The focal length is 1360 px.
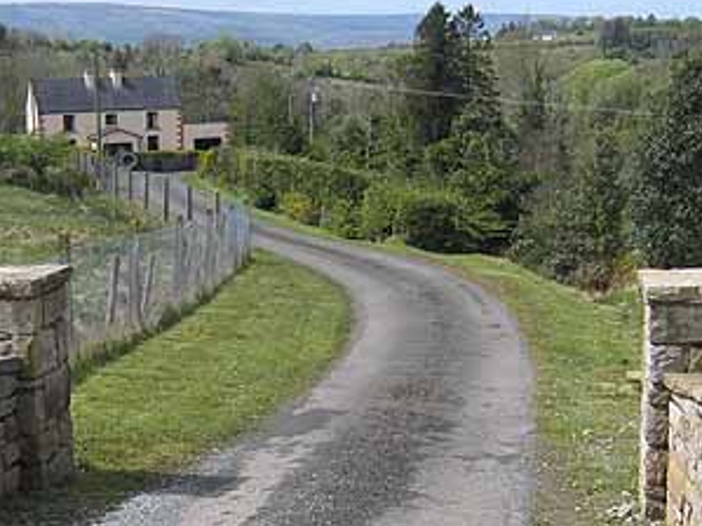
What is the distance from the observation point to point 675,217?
39.5 m

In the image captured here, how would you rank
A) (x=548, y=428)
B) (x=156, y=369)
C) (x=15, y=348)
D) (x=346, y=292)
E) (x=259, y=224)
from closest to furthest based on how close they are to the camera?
(x=15, y=348) < (x=548, y=428) < (x=156, y=369) < (x=346, y=292) < (x=259, y=224)

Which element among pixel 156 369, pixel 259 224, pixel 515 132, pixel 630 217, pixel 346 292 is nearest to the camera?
pixel 156 369

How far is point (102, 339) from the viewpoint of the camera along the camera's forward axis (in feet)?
55.3

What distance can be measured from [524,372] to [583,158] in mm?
32800

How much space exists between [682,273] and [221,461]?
398 centimetres

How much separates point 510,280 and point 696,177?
8.78 meters

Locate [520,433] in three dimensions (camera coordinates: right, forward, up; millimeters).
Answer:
(1590, 12889, -1605)

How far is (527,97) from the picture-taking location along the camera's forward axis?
69.9m

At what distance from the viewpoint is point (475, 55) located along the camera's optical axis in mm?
65563

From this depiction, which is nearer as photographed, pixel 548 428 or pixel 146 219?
pixel 548 428

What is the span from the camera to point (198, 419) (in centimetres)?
1288

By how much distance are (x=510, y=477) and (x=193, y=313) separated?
13.0 meters

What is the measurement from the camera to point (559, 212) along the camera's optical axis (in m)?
46.8

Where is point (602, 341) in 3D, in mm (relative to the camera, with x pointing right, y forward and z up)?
(4073, 22320, -1281)

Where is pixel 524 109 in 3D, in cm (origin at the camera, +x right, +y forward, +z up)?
(818, 6508, 725)

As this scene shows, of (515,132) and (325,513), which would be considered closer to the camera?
(325,513)

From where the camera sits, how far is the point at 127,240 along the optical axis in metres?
18.9

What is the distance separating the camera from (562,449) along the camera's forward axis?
11.9 metres

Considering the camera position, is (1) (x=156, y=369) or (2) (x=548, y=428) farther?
(1) (x=156, y=369)

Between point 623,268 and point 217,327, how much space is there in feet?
78.8

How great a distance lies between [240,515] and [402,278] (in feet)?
83.5

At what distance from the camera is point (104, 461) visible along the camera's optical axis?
10.4 meters
